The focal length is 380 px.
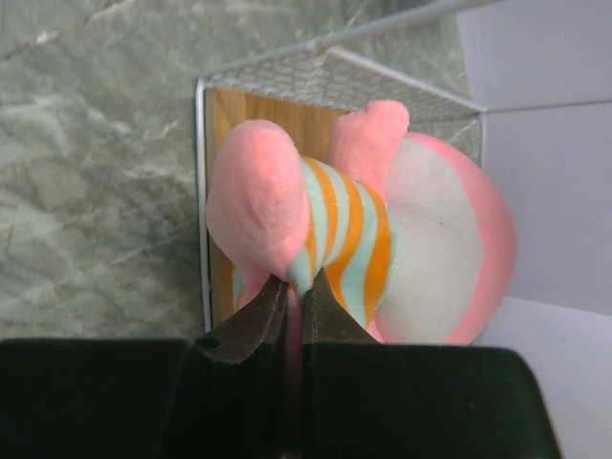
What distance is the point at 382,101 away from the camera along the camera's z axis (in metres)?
0.158

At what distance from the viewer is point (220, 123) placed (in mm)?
191

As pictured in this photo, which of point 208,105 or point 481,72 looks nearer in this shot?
point 208,105

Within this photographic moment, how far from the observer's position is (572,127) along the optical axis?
17.60 inches

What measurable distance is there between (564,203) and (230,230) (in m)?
0.540

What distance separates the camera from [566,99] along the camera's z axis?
0.431 meters

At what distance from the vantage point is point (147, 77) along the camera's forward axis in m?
0.174

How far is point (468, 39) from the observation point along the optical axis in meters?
0.442

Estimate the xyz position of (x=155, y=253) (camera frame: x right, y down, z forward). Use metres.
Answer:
(-0.078, 0.013, 0.185)

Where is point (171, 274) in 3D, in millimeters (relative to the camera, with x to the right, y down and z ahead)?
(-73, 24, 193)

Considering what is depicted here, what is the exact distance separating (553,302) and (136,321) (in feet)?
2.230

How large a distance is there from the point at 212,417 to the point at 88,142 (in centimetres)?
15.6

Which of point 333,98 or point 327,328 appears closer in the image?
point 327,328

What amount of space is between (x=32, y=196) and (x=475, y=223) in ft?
0.593

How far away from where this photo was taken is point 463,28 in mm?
432

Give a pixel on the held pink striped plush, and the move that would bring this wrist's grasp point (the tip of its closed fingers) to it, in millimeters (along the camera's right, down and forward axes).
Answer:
(356, 240), offset (22, -13, -4)

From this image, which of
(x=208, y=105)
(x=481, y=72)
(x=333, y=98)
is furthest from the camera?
(x=481, y=72)

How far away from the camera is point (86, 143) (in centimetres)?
15.8
